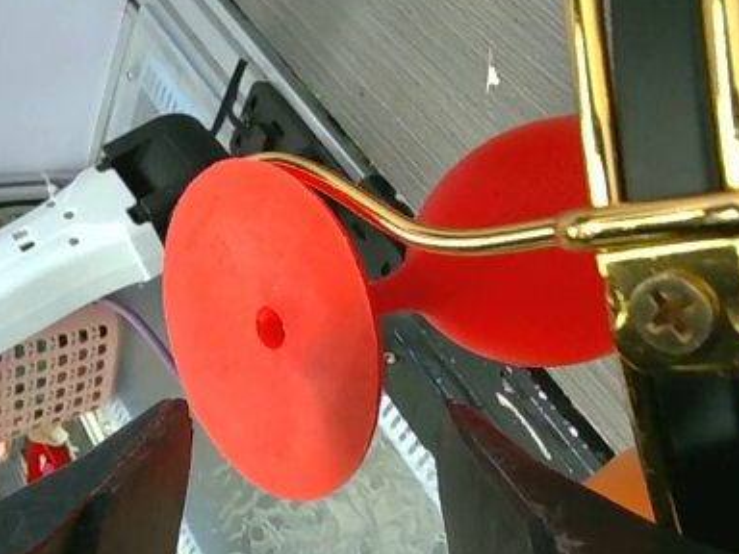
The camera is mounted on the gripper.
depth of the spot at (620, 210)
Measure in centimeters. -> Approx. 7.7 centimetres.
Please report the distance between the lens and the spot at (428, 58). Measure in centimeters. -> Approx. 46.9 centimetres.
Depth reading at the spot at (241, 374)? Measure in centimeters. -> Approx. 17.0 centimetres.
Estimate how far from the lens the spot at (376, 37) is. Measure in centimeters. -> Approx. 49.8 centimetres.
From where the camera stands, is the spot at (147, 483) or the spot at (549, 526) closer? -> The spot at (549, 526).
camera to the spot at (699, 239) distance pls
Measure in centimeters. -> Approx. 7.3 centimetres.
